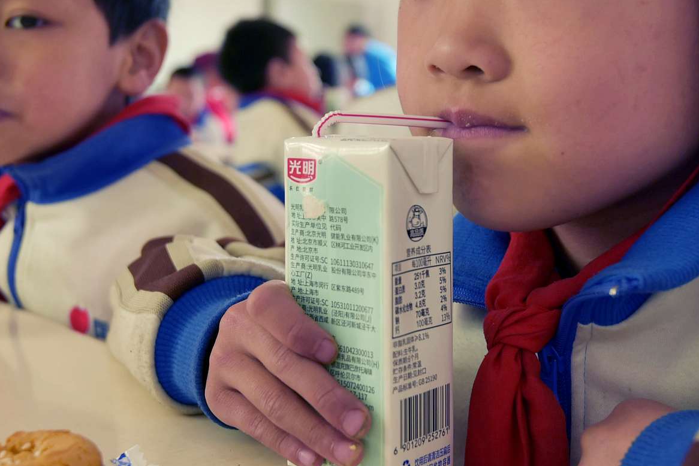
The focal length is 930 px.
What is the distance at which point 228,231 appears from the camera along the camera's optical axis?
1.18m

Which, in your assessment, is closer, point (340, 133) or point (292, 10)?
point (340, 133)

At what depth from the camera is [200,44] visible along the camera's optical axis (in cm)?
736

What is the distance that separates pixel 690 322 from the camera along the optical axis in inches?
23.6

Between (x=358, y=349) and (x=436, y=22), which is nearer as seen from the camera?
(x=358, y=349)

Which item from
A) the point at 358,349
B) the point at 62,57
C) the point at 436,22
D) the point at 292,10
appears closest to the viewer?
the point at 358,349

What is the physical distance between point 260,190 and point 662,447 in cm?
87

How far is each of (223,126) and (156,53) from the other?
430 cm

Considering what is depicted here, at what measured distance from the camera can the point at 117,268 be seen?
119 cm

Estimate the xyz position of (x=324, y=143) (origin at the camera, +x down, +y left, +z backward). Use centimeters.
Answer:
(-5, 1, -50)

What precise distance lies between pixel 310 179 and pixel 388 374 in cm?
11

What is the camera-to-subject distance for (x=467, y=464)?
24.8 inches

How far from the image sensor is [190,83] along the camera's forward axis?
567cm

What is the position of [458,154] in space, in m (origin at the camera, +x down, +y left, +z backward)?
(-0.05, -0.07, -0.61)

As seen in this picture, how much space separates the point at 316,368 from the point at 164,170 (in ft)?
2.54

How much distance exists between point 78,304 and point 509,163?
755mm

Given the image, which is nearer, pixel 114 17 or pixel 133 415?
pixel 133 415

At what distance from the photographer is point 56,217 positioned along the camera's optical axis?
4.03 ft

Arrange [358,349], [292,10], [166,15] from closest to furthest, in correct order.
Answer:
[358,349]
[166,15]
[292,10]

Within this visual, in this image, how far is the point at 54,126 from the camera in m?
1.20

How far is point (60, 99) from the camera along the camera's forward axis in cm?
118

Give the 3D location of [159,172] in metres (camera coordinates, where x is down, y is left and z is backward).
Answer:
(-0.08, 0.26, -1.25)

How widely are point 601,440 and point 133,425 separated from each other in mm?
315
